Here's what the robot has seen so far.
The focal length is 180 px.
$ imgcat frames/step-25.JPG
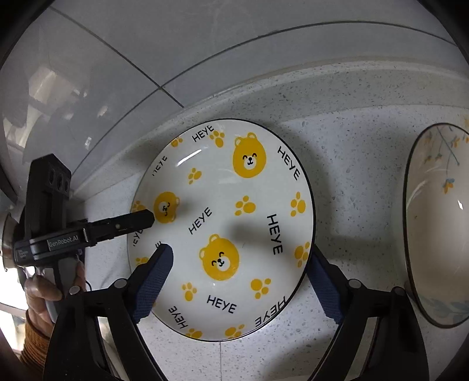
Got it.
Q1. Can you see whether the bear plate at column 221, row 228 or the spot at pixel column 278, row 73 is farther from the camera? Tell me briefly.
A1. Farther: the bear plate at column 221, row 228

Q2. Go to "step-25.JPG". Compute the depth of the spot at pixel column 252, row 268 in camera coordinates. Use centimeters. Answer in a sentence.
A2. That's 13.4 cm.

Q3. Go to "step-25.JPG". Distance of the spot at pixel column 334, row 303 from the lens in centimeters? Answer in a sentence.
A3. I'd say 6.2 cm.

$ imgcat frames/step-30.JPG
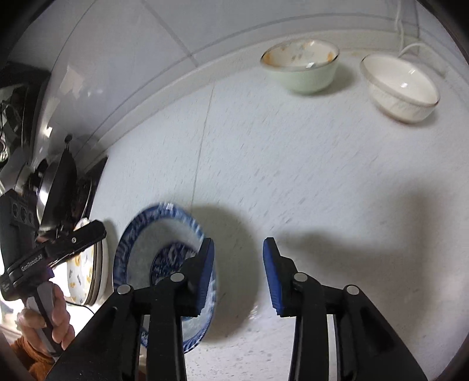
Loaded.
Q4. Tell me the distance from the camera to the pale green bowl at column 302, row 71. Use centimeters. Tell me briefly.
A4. 16.2 cm.

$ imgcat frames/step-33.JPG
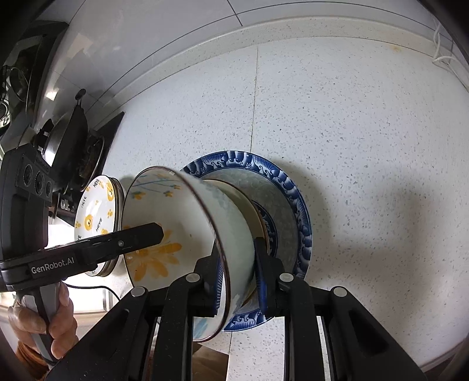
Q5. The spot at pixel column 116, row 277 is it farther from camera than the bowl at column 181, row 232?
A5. yes

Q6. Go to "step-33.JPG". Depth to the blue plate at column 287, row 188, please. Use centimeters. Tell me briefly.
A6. Estimated at 14.8 cm.

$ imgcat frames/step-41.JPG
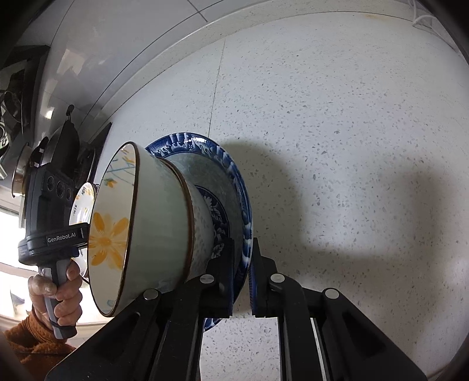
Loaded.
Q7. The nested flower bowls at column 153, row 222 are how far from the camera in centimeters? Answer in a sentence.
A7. It's 7.7 cm away.

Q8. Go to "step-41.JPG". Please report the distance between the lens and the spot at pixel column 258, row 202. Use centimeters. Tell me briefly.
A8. Roughly 15.2 cm from the viewpoint.

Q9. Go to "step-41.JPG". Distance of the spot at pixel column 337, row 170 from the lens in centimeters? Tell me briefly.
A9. Roughly 12.4 cm.

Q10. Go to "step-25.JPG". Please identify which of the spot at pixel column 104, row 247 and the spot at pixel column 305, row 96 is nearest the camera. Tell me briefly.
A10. The spot at pixel column 305, row 96, it seems.

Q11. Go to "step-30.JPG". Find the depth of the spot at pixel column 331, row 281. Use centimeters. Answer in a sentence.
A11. The spot at pixel column 331, row 281 sits about 12.6 cm away.

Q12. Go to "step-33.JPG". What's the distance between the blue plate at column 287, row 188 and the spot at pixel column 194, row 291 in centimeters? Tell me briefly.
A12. Roughly 11.2 cm.

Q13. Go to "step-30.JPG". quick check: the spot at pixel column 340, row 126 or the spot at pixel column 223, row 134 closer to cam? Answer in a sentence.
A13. The spot at pixel column 340, row 126 is nearer the lens.

